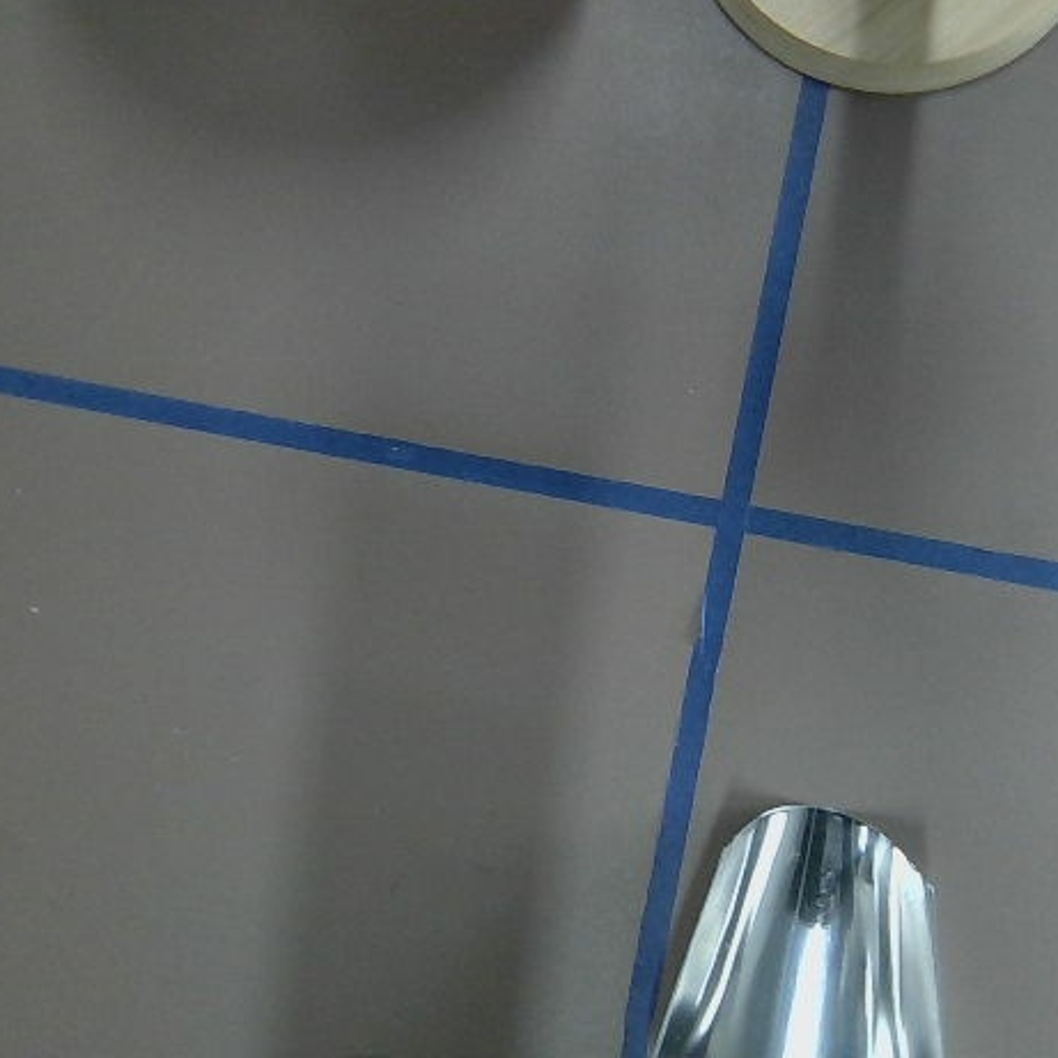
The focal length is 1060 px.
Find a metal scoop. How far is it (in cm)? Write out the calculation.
Position in the image: (808, 960)
Edges: (696, 931), (932, 931)
Span in pixels = 932 − 696 = 236 px
Physical span ≈ 7.9 cm
Depth = focal length × physical span ÷ span in pixels = 1060 × 7.9 ÷ 236 = 35.5 cm
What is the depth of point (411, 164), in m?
0.384
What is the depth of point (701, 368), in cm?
37.7
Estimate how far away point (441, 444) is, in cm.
38.0
